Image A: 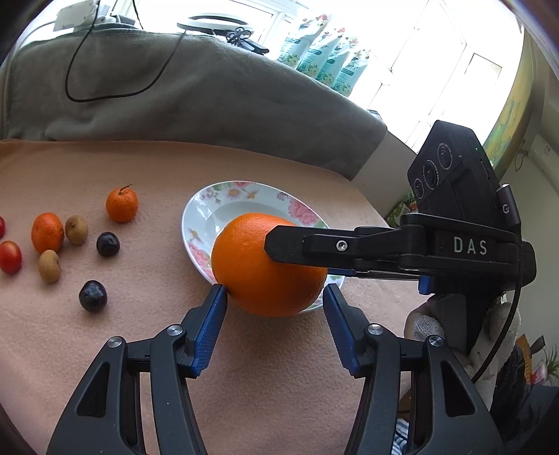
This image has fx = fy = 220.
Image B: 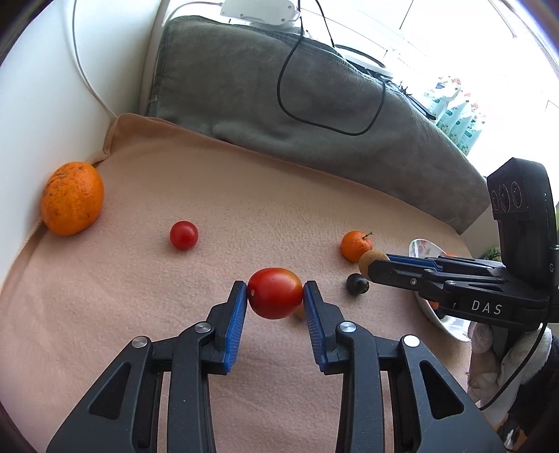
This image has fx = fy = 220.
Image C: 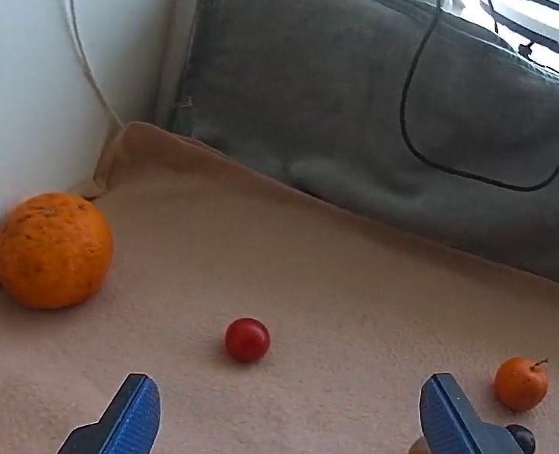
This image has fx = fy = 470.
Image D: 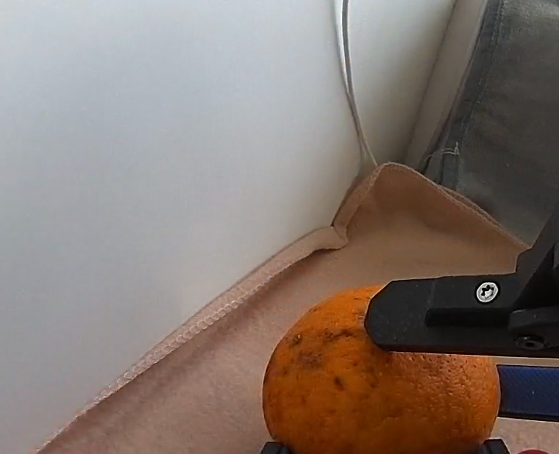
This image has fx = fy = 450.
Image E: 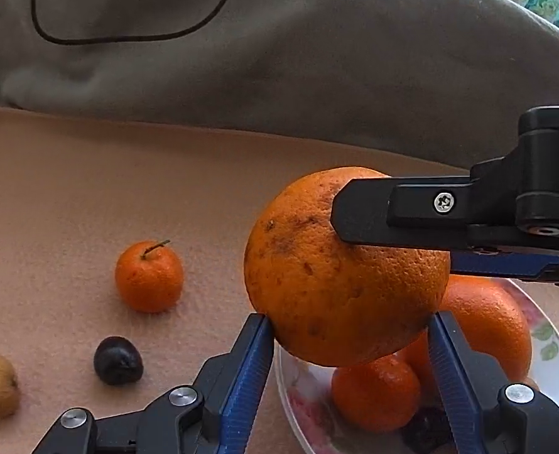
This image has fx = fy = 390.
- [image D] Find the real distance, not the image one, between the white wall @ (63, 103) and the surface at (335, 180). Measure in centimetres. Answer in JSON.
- {"result_cm": 18.6}
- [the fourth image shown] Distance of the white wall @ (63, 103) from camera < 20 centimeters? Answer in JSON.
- {"result": true}
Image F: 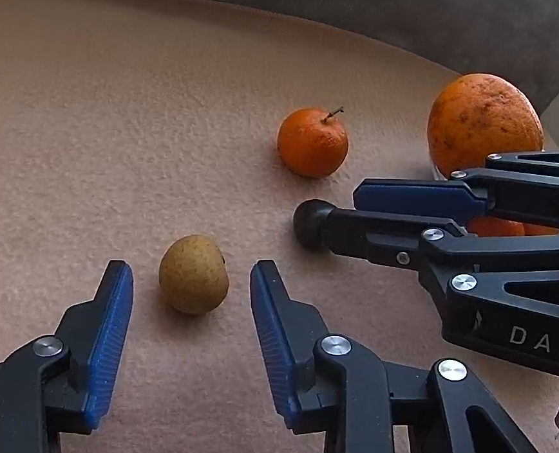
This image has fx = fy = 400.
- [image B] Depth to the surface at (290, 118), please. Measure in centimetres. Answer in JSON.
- {"result_cm": 27.5}
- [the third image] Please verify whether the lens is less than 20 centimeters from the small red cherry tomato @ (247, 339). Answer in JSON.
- {"result": false}
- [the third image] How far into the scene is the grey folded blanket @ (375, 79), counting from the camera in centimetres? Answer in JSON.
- {"result_cm": 36.0}
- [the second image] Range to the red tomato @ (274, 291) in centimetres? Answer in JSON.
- {"result_cm": 11.0}
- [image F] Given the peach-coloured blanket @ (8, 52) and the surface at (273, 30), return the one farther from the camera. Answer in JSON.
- {"result": "surface at (273, 30)"}
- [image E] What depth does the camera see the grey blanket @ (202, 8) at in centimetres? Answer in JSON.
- {"result_cm": 24.2}
